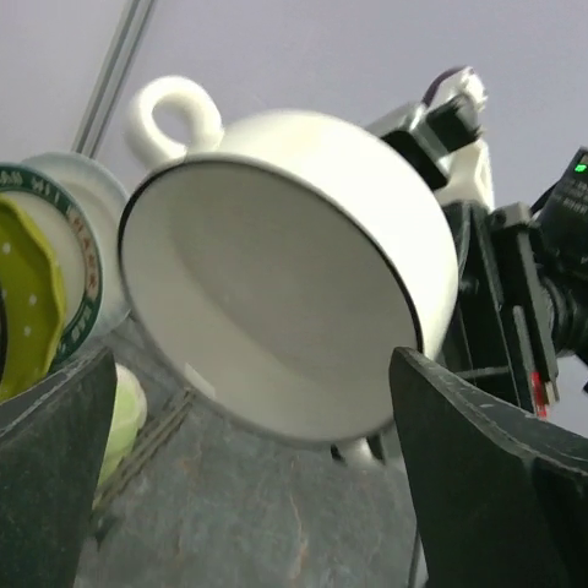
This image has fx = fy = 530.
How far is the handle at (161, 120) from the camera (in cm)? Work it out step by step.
True size ≈ 2.7 cm
Edge pixels: (127, 133), (213, 103)
Size in the image = √((213 - 127)² + (133 - 103)²) = 91 px
Distance = focal length · true size / size in the image = 530 · 2.7 / 91 = 15.7 cm
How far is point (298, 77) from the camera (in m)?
0.72
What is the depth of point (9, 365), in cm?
43.5
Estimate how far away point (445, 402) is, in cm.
10.6
